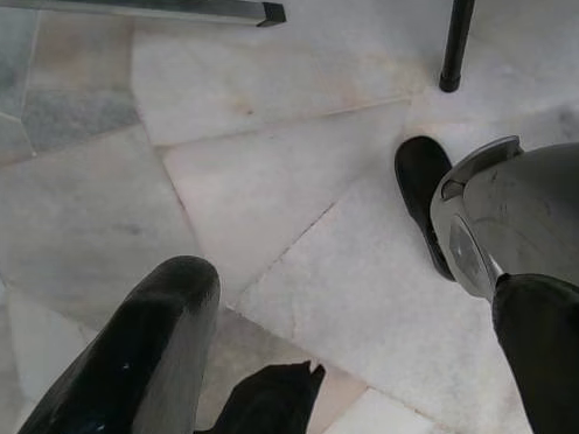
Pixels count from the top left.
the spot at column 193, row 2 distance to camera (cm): 50.9
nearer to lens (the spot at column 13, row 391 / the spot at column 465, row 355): spot at column 465, row 355
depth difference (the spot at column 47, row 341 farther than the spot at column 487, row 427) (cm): 10.4
